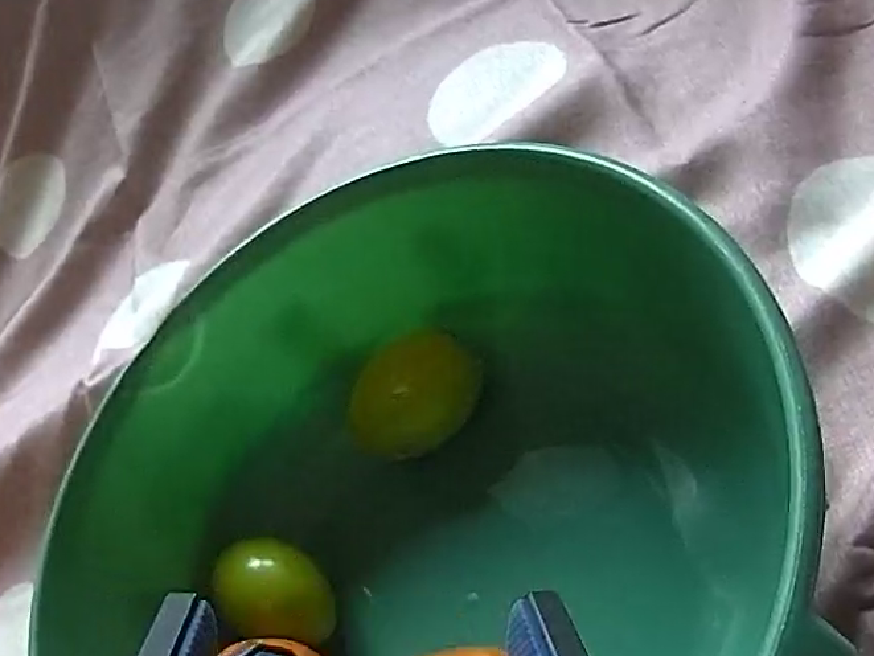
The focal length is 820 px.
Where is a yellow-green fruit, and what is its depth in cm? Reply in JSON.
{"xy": [419, 388], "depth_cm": 24.3}
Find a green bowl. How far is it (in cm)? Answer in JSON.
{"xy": [632, 466], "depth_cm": 21.6}
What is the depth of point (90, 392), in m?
0.33
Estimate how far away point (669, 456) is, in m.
0.21
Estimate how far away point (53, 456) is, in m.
0.34
